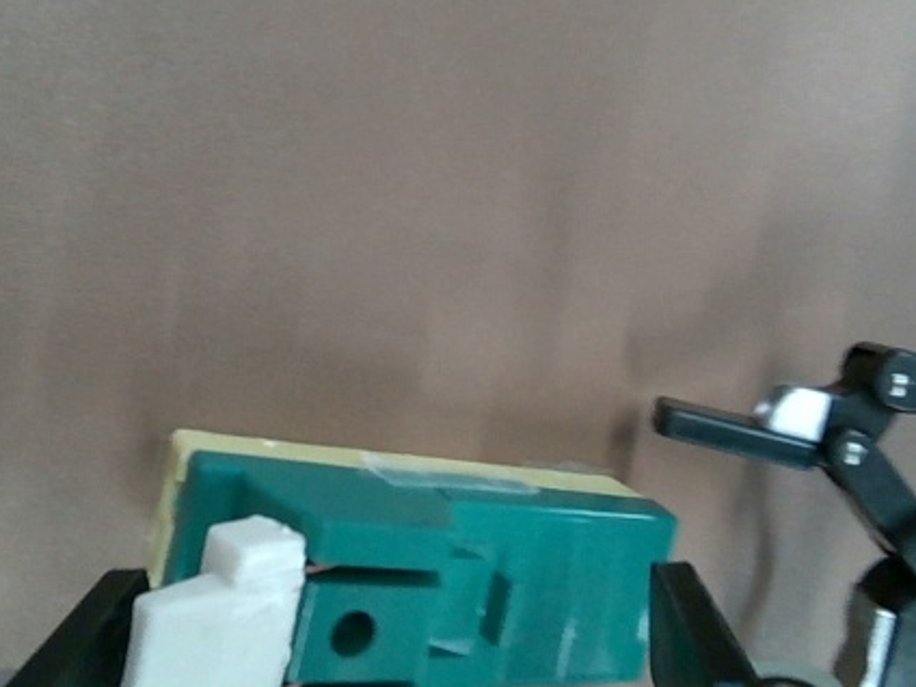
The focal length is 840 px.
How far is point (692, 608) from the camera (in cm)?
12.9
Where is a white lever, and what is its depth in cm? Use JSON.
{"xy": [214, 662], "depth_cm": 13.0}
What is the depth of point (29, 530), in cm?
16.8
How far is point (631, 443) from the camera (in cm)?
23.5
